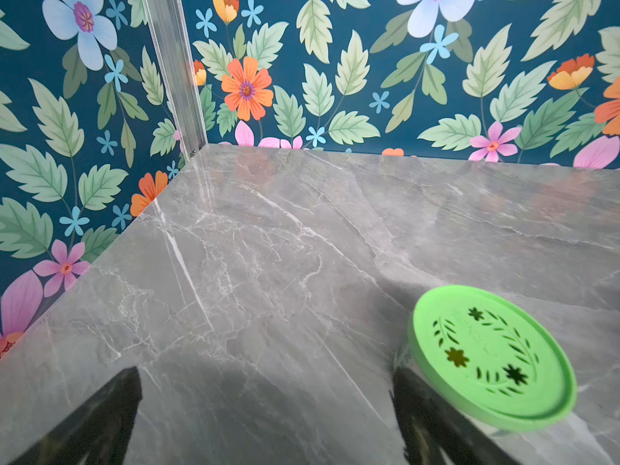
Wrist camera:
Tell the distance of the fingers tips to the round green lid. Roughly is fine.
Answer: 11 cm
